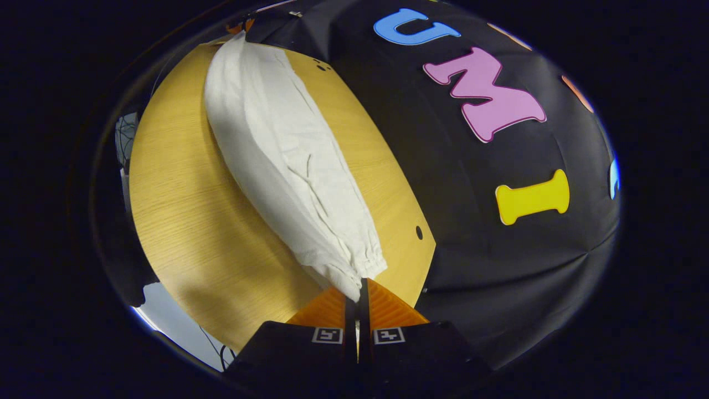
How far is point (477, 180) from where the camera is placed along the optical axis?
493 millimetres

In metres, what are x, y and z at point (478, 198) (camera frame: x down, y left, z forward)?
(-0.022, -0.427, 0.514)

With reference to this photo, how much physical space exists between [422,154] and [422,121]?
0.140 metres

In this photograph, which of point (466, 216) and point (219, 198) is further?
point (466, 216)

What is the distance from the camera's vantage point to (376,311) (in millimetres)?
88

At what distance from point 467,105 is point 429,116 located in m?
0.150

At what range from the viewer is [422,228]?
641 mm

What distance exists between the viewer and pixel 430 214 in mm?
678

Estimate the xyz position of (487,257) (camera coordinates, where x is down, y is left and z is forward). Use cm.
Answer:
(25.3, -54.9, 55.8)

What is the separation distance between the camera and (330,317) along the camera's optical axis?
0.262ft

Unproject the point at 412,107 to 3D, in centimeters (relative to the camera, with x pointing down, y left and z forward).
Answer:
(-39.7, -20.5, 53.1)

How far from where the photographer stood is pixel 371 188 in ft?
1.509

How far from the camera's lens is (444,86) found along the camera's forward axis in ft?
1.355

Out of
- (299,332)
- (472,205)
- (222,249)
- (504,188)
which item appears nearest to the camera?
(299,332)

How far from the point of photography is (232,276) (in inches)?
5.79

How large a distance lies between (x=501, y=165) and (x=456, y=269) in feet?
1.778

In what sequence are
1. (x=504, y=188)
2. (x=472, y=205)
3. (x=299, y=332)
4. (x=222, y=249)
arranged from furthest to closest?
(x=472, y=205), (x=504, y=188), (x=222, y=249), (x=299, y=332)

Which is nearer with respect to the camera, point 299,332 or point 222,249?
point 299,332

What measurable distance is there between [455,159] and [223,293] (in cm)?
67.8

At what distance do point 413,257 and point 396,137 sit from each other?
49.8 centimetres

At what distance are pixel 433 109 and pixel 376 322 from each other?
25.67 inches

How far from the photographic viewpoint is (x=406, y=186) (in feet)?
2.181
